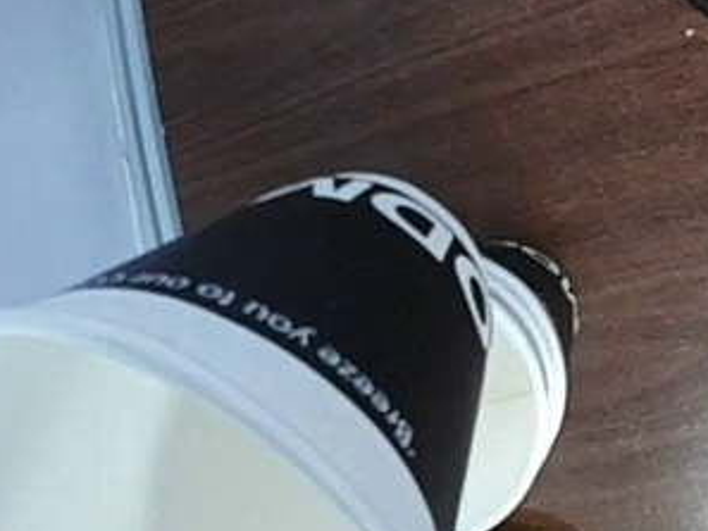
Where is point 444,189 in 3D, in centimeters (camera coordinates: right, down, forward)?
(4.2, -3.5, 36.8)

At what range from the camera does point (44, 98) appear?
0.429 m

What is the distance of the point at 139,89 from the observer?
44.6 centimetres

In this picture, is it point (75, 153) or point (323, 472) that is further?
point (75, 153)

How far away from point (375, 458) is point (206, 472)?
0.220ft

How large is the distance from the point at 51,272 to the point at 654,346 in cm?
30.8

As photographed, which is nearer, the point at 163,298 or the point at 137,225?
the point at 163,298

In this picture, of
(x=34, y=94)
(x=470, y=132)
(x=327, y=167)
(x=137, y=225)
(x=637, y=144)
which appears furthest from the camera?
(x=137, y=225)

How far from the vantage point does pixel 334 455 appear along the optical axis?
8.5 cm

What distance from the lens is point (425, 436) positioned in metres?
0.105

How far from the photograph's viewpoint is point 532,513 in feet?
1.221

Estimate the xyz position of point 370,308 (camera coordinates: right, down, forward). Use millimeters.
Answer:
(2, 6, 117)

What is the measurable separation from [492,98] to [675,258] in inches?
4.29

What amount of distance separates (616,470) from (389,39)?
0.230 m

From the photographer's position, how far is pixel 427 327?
0.125 m

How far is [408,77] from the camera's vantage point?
368 millimetres

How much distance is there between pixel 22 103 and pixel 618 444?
35.6 cm

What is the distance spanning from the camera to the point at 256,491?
0.147 meters

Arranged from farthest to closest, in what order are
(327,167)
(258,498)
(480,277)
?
(327,167)
(480,277)
(258,498)

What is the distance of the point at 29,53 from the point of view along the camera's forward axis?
424mm

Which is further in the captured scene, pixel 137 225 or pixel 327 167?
pixel 137 225

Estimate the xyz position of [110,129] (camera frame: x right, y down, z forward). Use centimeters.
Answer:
(-14.8, -8.0, 46.7)

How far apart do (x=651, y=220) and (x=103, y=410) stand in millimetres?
262
